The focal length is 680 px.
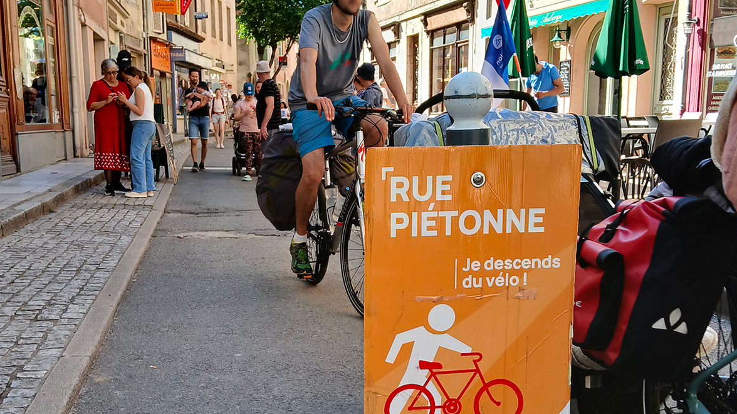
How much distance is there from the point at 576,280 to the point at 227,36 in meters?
43.3

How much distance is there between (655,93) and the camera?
12652mm

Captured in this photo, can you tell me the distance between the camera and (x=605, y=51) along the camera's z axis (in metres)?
7.79

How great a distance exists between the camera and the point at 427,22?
2137 cm

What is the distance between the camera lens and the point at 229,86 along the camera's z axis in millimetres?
41049

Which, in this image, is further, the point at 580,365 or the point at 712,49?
the point at 712,49

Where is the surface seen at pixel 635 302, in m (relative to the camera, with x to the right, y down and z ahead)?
(0.72, 0.26, 1.88)

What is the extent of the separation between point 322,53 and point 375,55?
0.32 meters

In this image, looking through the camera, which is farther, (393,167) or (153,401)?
(153,401)

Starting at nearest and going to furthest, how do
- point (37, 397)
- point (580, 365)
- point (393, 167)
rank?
point (393, 167)
point (580, 365)
point (37, 397)

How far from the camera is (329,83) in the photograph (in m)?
4.00

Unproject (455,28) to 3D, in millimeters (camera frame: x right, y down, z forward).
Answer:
(2499, -5148, 19709)

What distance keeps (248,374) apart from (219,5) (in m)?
39.2

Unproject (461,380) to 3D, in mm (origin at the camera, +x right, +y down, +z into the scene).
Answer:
(255, 477, 1899)

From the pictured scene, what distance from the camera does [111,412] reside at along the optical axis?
8.82 ft

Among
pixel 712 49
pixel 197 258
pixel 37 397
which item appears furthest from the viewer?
pixel 712 49

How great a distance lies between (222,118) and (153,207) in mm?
13893

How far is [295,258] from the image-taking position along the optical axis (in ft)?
14.5

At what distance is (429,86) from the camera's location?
21877 millimetres

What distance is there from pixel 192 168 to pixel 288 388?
404 inches

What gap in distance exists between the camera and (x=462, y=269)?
1840 mm

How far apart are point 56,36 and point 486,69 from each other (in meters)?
9.07

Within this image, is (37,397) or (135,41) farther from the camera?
(135,41)
